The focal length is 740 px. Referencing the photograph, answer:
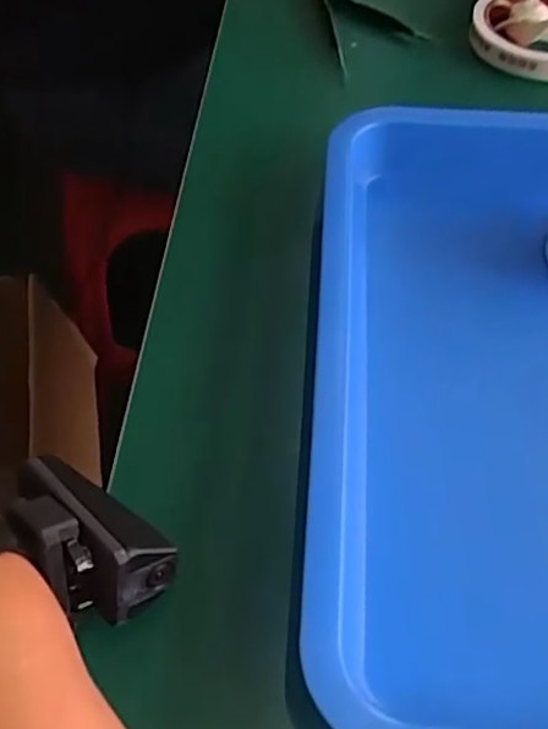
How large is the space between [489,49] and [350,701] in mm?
415

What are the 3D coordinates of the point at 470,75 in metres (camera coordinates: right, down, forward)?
(0.134, -0.198, 0.523)

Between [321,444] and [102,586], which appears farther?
[321,444]

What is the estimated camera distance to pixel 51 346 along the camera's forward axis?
861mm

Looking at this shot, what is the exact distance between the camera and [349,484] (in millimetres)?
291

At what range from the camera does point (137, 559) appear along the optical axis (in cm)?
24.9

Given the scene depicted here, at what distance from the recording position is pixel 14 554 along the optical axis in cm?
23.9

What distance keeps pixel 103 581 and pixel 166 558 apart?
24mm

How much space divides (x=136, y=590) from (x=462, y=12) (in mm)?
454

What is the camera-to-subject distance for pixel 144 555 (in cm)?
25.1

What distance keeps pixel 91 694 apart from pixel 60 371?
27.72 inches

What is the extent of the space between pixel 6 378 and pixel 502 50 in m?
0.564

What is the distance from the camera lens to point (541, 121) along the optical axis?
40.9 cm

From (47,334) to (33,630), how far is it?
26.59 inches

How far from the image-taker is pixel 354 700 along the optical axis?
0.759ft

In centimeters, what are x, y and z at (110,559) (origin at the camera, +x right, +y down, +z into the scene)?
(-5.5, 6.6, 24.4)

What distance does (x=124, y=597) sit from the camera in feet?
0.825

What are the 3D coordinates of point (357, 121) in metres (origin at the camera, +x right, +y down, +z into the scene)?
(0.044, -0.129, 0.403)

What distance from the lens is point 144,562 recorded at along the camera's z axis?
252 millimetres
